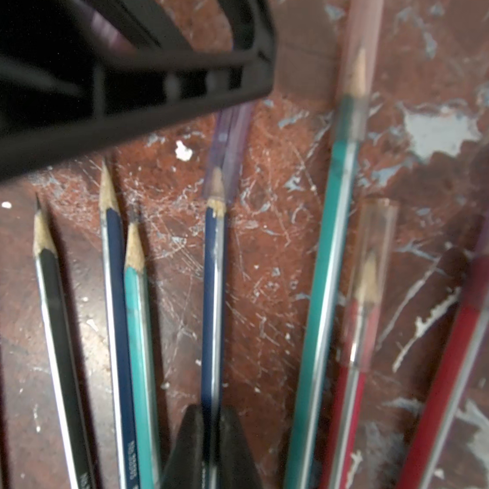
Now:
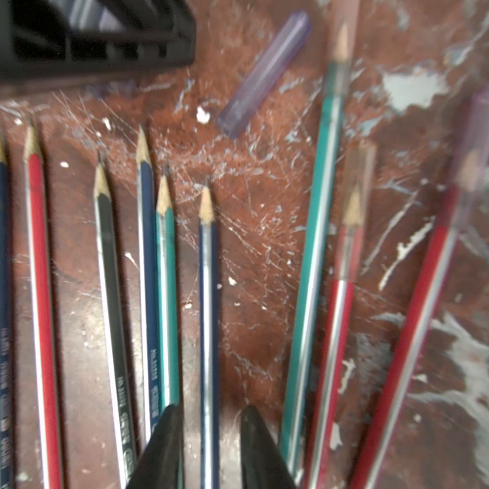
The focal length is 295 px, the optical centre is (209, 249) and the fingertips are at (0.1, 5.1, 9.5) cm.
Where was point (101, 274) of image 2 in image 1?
[49, 346]
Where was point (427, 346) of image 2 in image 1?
[448, 439]
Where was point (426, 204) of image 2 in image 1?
[449, 273]
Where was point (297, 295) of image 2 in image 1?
[298, 378]
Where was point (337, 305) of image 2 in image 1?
[347, 396]
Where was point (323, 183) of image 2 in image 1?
[333, 246]
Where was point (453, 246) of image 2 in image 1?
[484, 331]
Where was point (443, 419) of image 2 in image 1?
out of view
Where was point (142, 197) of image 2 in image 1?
[109, 252]
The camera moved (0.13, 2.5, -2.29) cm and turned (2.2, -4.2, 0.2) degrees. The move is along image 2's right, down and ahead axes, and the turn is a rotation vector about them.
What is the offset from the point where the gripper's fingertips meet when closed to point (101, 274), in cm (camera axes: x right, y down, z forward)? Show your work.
In image 1: (49, 346)
Lens distortion: small
With the camera's turn undone = (49, 346) rotated by (-2.2, 4.2, -0.2) degrees = (74, 355)
Disparity in y = 355 - 274 = 81 px
Pixels from centre = 355 - 249 = 106 px
Depth = (focal length × move down - pixels from centre × move ahead) / disparity = (295 × 2.5 - 106 × (-2.29)) / 81 = (737.5 - (-242.74)) / 81 = 980.24 / 81 = 12.1 cm
Right of the camera = (x - centre x) × depth / focal length = (101 - 209) × 12.1 / 295 = -4.4 cm
Down from the camera = (y - centre y) × depth / focal length = (274 - 249) × 12.1 / 295 = 1.0 cm
Offset = (right, down, depth) - fingertips = (-4.4, 1.0, 12.1) - (0.1, 5.1, 9.5) = (-4.5, -4.1, 2.6) cm
Between the fingers? no
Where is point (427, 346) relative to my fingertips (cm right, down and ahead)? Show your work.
In image 1: (448, 439)
Lens distortion: small
With the camera's turn undone = (448, 439) rotated by (-2.2, 4.2, -0.2) degrees = (494, 468)
Disparity in y = 468 - 346 = 122 px
Pixels from centre = 468 - 249 = 219 px
Depth = (focal length × move down - pixels from centre × move ahead) / disparity = (295 × 2.5 - 219 × (-2.29)) / 122 = (737.5 - (-501.51)) / 122 = 1239.01 / 122 = 10.2 cm
Right of the camera ≈ 7.6 cm
Down from the camera ≈ 3.1 cm
Offset = (right, down, depth) - fingertips = (7.6, 3.1, 10.2) - (0.1, 5.1, 9.5) = (7.5, -2.0, 0.7) cm
Between the fingers? no
